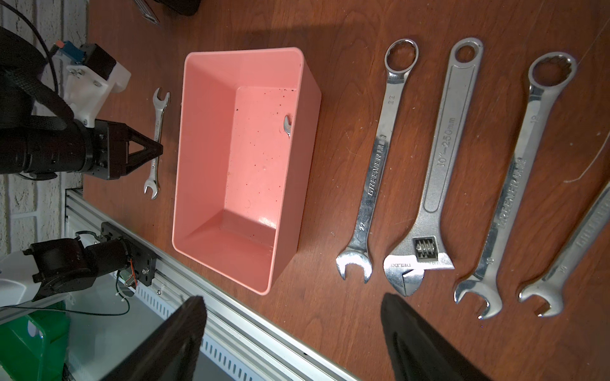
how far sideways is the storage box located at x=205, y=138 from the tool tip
Left 12.7cm.
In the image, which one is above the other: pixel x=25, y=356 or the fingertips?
The fingertips.
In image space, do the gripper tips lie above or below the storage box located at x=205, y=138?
Below.
